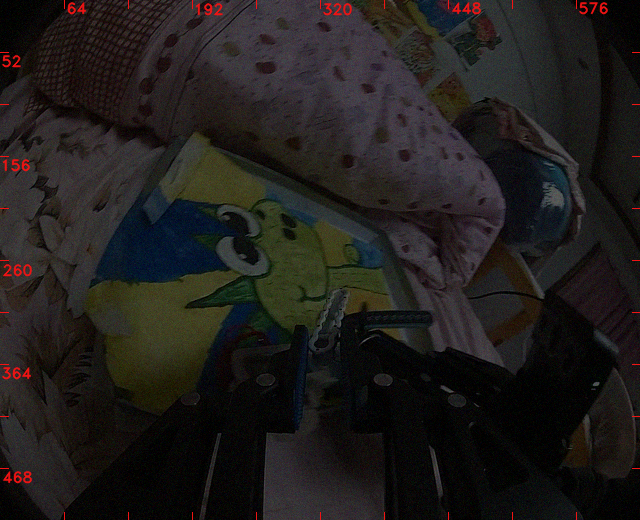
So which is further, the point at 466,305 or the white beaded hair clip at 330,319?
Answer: the point at 466,305
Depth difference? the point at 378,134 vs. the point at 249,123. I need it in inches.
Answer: 1.6 inches
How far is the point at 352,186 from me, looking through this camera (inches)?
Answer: 11.5 inches
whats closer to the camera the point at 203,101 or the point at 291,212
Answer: the point at 203,101
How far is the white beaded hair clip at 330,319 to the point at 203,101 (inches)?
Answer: 8.7 inches
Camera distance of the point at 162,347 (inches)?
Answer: 5.0 inches
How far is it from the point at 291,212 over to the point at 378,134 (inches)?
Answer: 5.8 inches
